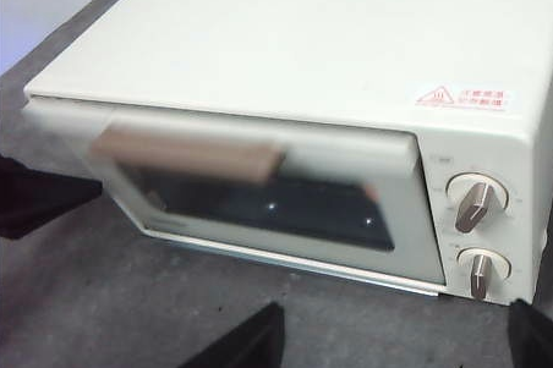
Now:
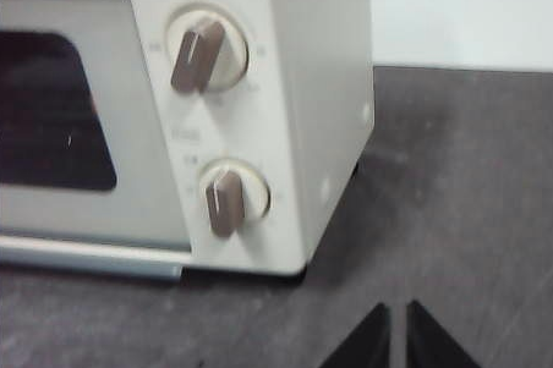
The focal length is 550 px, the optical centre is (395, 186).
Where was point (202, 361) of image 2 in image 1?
[461, 364]
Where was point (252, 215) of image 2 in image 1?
[496, 278]
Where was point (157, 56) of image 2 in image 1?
[438, 194]
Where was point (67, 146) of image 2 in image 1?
[361, 223]
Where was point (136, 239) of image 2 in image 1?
[404, 272]
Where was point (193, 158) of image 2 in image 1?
[456, 245]
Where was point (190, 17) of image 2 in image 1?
[465, 178]
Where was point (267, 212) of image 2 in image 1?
[508, 277]
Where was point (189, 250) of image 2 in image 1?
[444, 284]
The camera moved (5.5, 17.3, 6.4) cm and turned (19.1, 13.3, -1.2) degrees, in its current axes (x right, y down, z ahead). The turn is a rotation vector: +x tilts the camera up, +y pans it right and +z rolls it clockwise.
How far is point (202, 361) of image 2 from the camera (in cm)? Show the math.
Same point in image 1: (461, 364)
Lens distortion: small
Without the rotation = (461, 364) rotated by (-19.1, -13.3, 1.2) degrees = (325, 602)
Parallax in y = 602 - 361 = 241 px
Pixels from centre = 602 - 186 = 416 px
Depth = (focal length * move down - pixels from centre * move ahead) / parallax = (550 * 17.3 - 416 * 6.4) / 241 = (9515 - 2662.4) / 241 = 6852.6 / 241 = 28.4 cm
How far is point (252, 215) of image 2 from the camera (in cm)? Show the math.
Same point in image 1: (496, 278)
Lens distortion: small
Without the rotation = (496, 278) rotated by (-19.1, -13.3, 1.2) degrees = (366, 484)
Parallax in y = 484 - 215 = 269 px
Pixels from centre = 484 - 186 = 298 px
Depth = (focal length * move down - pixels from centre * move ahead) / parallax = (550 * 17.3 - 298 * 6.4) / 269 = (9515 - 1907.2) / 269 = 7607.8 / 269 = 28.3 cm
